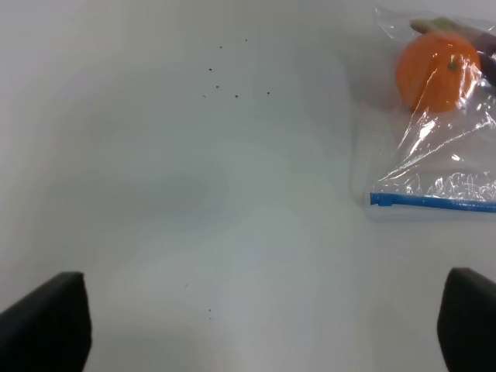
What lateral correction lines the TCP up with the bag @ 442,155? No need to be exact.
Roughly 193 mm to the right.
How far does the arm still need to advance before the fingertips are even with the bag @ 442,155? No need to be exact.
That'd be 355 mm.
